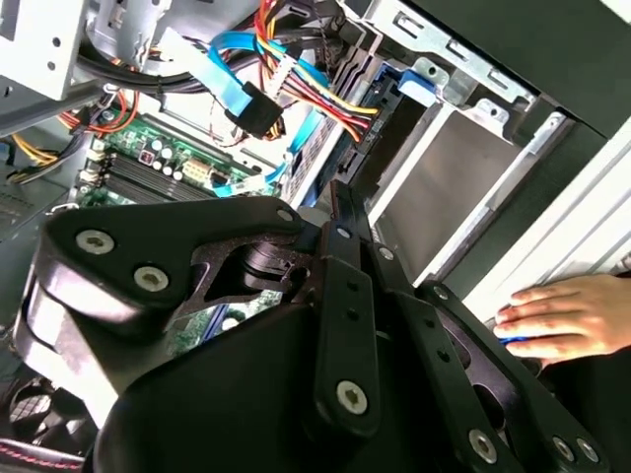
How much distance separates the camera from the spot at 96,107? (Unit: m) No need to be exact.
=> 0.29 metres
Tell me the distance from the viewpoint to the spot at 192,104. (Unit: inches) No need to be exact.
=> 13 inches
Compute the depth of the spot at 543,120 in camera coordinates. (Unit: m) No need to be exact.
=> 0.17 metres
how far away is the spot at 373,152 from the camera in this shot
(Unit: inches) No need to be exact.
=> 8 inches
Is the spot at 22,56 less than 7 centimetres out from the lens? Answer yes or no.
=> No
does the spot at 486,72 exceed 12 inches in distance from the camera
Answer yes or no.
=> No
